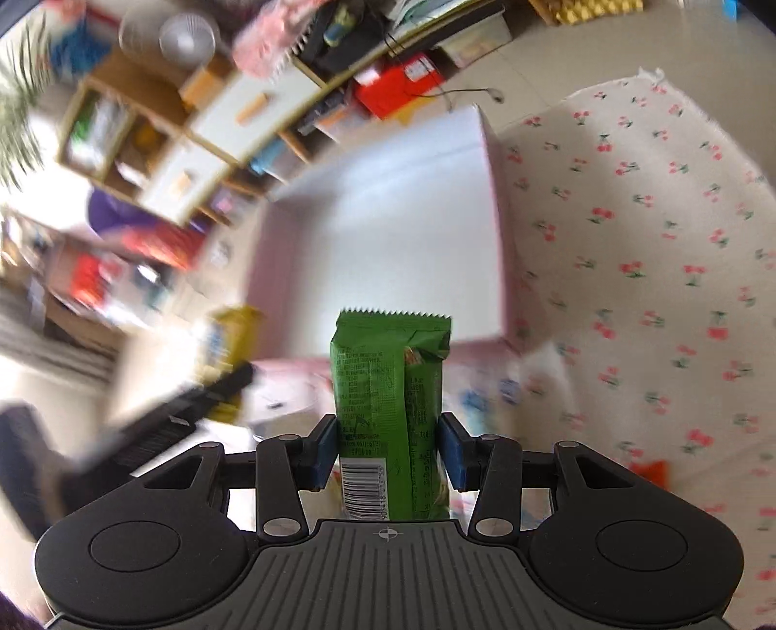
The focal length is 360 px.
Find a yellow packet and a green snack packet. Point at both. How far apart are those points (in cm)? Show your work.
Yellow packet: pixel (238, 330), depth ≈ 23.8 cm
Green snack packet: pixel (391, 388), depth ≈ 11.7 cm
Difference across the image ≈ 10.8 cm
Depth difference = 23.8 - 11.7 = 12.1 cm
Total distance = sqrt(difference across the image^2 + depth difference^2) = sqrt(10.8^2 + 12.1^2) = 16.2 cm
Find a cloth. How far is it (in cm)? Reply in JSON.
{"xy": [655, 243], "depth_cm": 17.4}
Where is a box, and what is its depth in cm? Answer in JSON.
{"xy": [388, 233], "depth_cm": 30.3}
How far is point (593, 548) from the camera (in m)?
0.046
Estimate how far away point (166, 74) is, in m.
0.708
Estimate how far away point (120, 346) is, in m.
2.010
